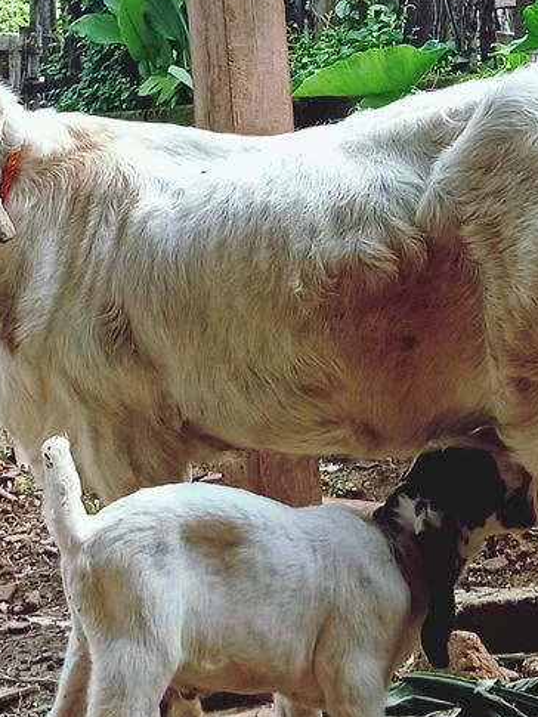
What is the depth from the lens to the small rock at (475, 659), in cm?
374.2
